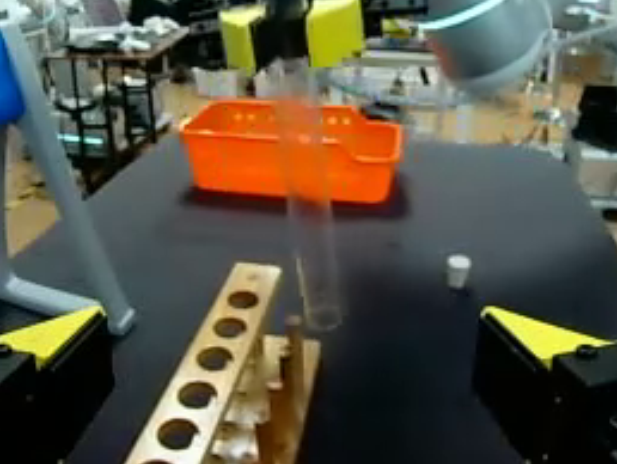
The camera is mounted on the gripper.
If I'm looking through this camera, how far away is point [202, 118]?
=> 28.3 inches
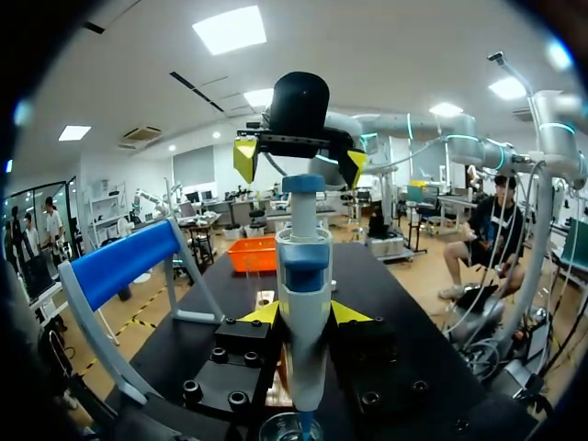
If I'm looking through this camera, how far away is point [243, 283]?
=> 24.5 inches
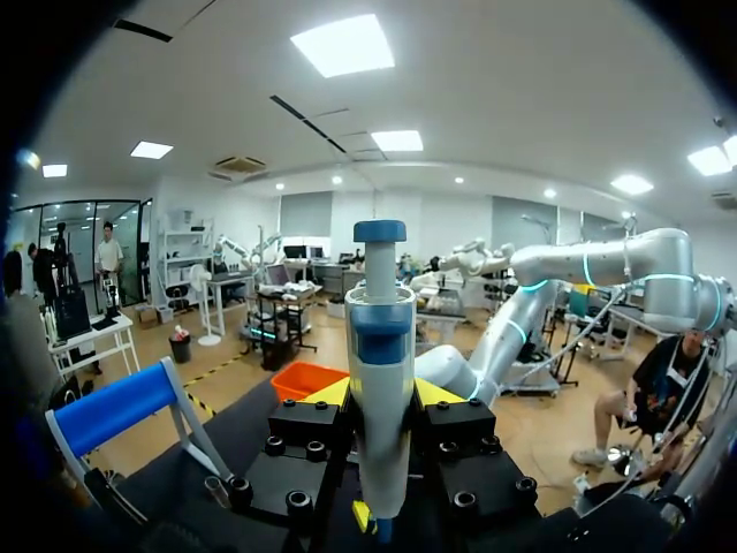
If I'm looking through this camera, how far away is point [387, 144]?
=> 111.3 inches
